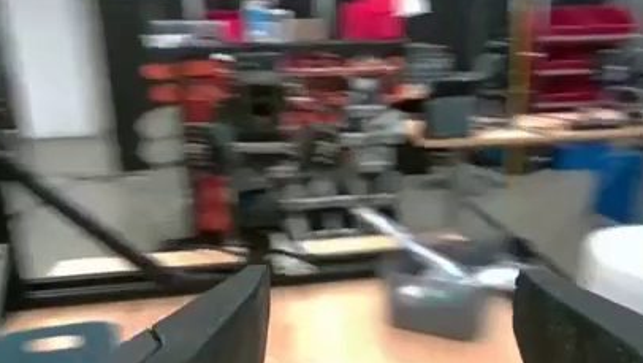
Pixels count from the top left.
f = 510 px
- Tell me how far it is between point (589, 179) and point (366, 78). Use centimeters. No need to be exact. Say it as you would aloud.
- Two hundred seventy centimetres.
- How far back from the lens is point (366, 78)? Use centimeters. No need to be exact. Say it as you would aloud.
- Two hundred thirty-two centimetres.
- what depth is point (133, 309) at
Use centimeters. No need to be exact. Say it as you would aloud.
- Seventy-five centimetres.
